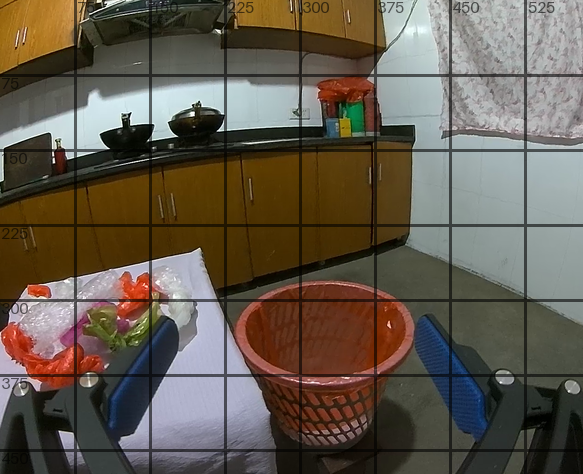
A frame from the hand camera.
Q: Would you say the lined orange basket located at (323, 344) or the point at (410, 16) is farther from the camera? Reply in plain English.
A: The point at (410, 16) is the farther one.
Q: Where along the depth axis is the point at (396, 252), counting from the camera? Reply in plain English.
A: About 188 centimetres from the camera.
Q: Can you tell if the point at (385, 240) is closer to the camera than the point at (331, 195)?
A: no
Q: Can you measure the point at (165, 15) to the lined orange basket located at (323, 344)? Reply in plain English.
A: I'd say 174 centimetres.
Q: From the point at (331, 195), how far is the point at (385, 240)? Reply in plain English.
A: Straight line: 55 centimetres.
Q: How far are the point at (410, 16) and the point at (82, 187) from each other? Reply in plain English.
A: Best guess: 220 centimetres.
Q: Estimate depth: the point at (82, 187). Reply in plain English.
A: The camera is 102 centimetres from the point at (82, 187).
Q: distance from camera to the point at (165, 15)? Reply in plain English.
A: 110 centimetres from the camera.
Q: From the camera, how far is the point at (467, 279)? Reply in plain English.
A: Roughly 143 centimetres.
